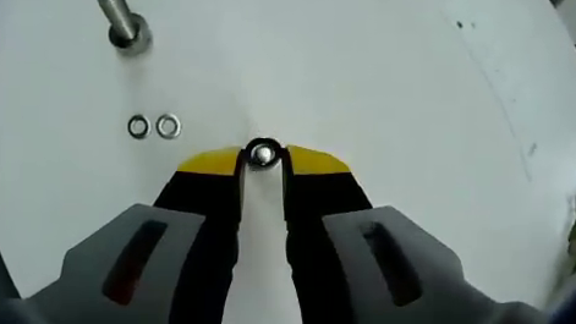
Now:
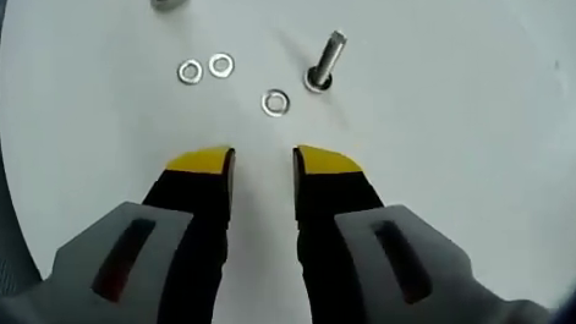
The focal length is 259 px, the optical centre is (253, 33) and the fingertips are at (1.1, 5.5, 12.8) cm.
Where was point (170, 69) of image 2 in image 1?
[121, 120]
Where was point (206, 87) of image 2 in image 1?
[150, 144]
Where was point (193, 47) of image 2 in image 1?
[143, 102]
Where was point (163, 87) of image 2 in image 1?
[113, 136]
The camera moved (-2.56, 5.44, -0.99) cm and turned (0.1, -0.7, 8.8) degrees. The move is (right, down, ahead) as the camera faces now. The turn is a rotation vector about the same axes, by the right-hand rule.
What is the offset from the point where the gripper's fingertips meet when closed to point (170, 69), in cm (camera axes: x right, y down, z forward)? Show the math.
Same point in image 1: (121, 120)
Lens distortion: too large to triangulate
Estimated depth ≈ 18.4 cm
Right of the camera ≈ -6.2 cm
Down from the camera ≈ 2.7 cm
From the fingertips = (right, down, depth) - fingertips = (-6.2, 2.7, 18.4) - (1.1, 5.5, 12.8) = (-7.3, -2.8, 5.6) cm
Between the fingers? no
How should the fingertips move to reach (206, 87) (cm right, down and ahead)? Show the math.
Same point in image 1: (150, 144)
Lens distortion: too large to triangulate
Estimated depth ≈ 17.7 cm
Right of the camera ≈ -3.4 cm
Down from the camera ≈ 3.8 cm
From the fingertips = (right, down, depth) - fingertips = (-3.4, 3.8, 17.7) - (1.1, 5.5, 12.8) = (-4.5, -1.7, 4.9) cm
Between the fingers? no
